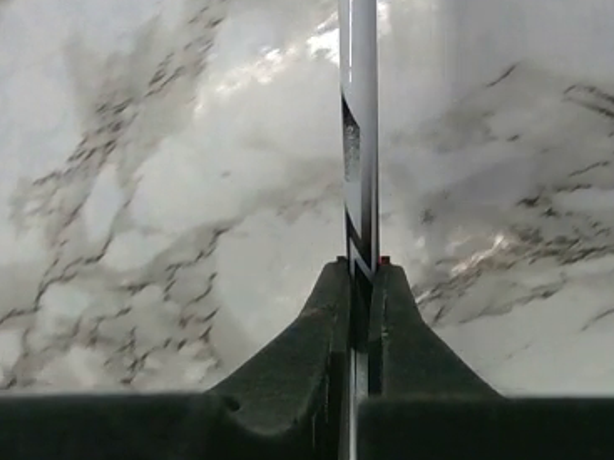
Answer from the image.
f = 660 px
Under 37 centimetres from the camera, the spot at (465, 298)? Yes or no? Yes.
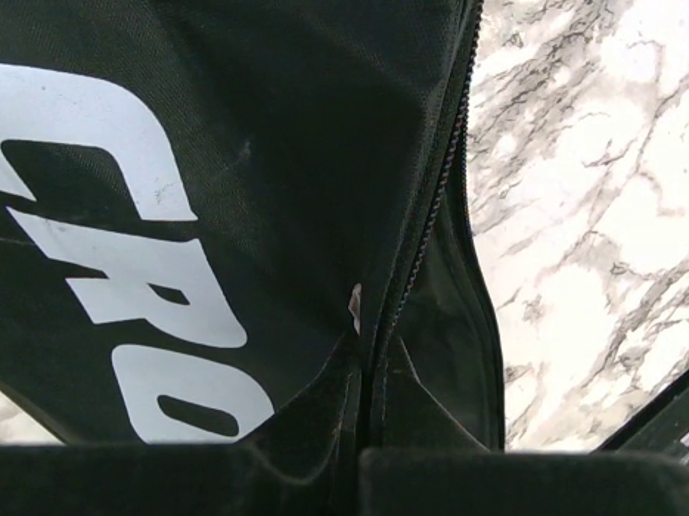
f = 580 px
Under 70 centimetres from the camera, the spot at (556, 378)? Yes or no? Yes.
